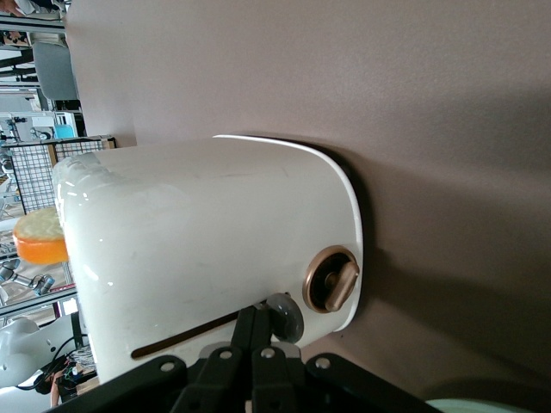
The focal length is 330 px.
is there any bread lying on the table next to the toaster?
No, none visible.
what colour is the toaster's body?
The toaster's body is white.
i need the depth for the grey lever knob @ (285, 317)
153mm.
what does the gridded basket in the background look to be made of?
Metal wire, apparently.
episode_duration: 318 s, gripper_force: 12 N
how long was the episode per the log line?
The episode duration is 318 s.
What is the distance between the camera and the bronze dial @ (331, 280)?
183mm.
